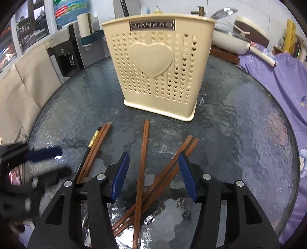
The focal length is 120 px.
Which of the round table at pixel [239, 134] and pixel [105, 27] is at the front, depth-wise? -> pixel [105, 27]
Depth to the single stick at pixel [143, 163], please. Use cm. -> roughly 14.9 centimetres
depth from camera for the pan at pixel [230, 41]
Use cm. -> roughly 40.3 centimetres
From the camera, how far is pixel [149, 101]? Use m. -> roughly 0.195 metres
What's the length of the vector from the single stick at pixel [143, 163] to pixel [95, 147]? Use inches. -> roughly 3.0 inches
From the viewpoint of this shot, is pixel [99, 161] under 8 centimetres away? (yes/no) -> no
